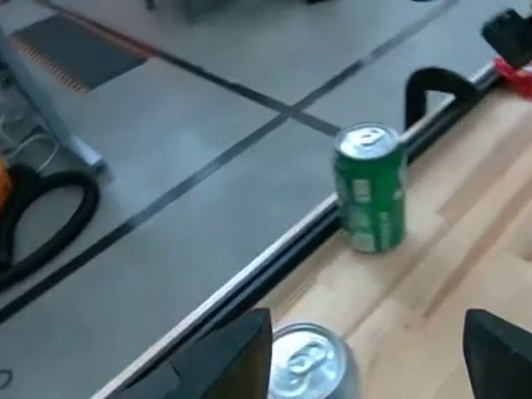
<question>What is the separation between the fingertips and the silver can at (309, 383)? No need to be exact.</question>
<answer>The gap from the gripper tips to the silver can at (309, 383) is around 6 in.</answer>
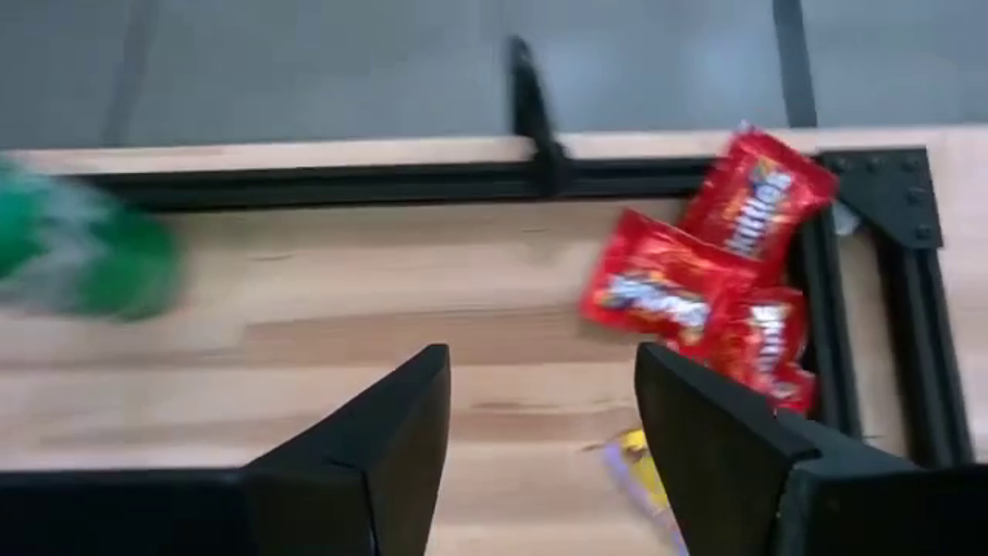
<question>What is the separation between the fingertips and the red packets at (697, 286)? No need to be exact.</question>
<answer>The gap from the gripper tips to the red packets at (697, 286) is around 8 in.</answer>
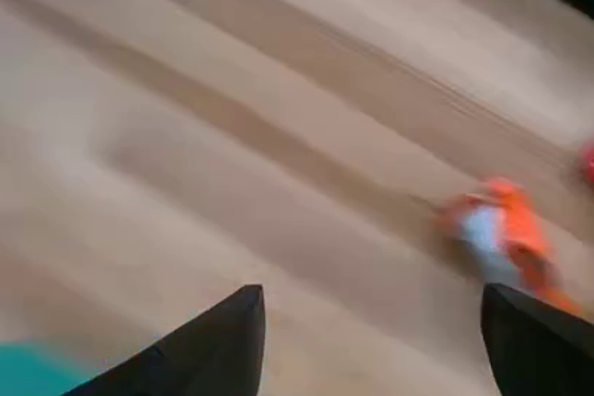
<question>What is the separation between the fingertips and the orange candy at (500, 238)? No need to be exact.</question>
<answer>The gap from the gripper tips to the orange candy at (500, 238) is around 5 in.</answer>
